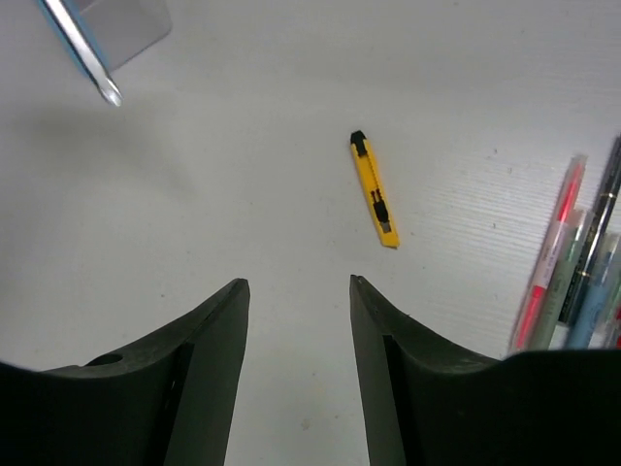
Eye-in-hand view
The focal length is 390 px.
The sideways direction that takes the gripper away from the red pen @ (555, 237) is left.
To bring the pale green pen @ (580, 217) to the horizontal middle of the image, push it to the left.
